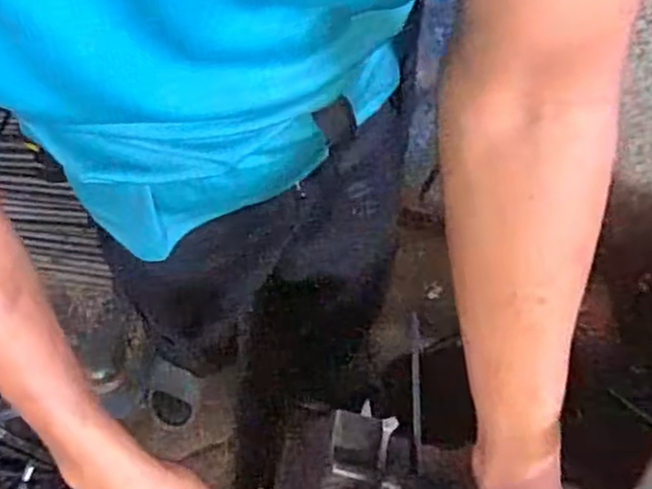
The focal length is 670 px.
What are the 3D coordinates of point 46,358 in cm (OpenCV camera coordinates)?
(-17.2, 7.1, 38.5)

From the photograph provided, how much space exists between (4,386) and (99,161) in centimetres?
16.1

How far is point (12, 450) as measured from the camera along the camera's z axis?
995 mm

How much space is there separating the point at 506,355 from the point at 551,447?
2.63 inches

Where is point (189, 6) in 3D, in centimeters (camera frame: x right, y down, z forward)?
(-6.3, -10.9, 30.0)

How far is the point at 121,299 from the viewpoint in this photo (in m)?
0.94

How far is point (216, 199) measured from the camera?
0.54m

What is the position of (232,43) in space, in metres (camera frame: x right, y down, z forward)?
(-0.050, -0.104, 0.345)

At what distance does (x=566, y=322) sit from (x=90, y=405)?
0.28 meters

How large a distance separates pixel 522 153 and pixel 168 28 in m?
0.18

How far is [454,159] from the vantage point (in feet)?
1.28

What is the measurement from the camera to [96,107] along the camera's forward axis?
0.35 meters

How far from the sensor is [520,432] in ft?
1.42

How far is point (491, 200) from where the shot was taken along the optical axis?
381 mm

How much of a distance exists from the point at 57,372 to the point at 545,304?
0.28m

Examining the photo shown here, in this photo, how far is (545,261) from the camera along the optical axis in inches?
15.21

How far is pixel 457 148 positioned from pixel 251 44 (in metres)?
0.12

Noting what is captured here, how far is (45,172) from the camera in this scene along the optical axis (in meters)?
0.95
